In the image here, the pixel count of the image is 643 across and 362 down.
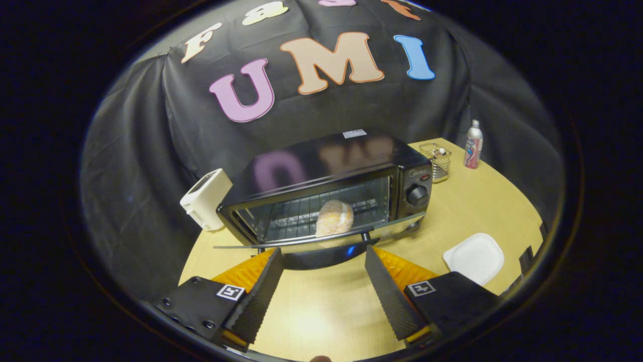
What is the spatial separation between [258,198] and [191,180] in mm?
995

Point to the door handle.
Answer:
[321,257]

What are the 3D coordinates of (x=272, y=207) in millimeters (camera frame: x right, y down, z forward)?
(-122, 53, 360)

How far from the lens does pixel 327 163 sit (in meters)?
0.25

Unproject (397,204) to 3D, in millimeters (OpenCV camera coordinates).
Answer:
(106, 28, 227)

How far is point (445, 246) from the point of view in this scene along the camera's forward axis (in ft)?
0.78

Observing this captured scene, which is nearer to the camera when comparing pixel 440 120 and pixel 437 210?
pixel 437 210

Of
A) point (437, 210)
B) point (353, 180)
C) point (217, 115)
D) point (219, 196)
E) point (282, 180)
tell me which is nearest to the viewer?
point (353, 180)

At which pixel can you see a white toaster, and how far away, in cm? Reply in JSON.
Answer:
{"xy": [205, 199], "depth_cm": 45.6}

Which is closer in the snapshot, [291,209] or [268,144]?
[291,209]

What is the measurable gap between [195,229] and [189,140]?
626 millimetres

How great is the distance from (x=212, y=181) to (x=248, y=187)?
0.40m

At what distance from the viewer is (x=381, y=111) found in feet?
2.07

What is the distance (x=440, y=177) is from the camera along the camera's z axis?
0.41 metres

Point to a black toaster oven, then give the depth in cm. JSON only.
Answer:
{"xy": [331, 166], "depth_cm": 23.9}

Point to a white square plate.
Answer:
(474, 257)

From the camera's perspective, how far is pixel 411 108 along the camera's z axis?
0.61 m

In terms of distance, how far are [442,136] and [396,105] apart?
334 mm

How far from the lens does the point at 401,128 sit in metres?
0.68

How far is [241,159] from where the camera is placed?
76.8 cm

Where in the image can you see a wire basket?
[436, 161]

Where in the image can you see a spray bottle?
(472, 145)

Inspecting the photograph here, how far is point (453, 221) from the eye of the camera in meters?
0.28
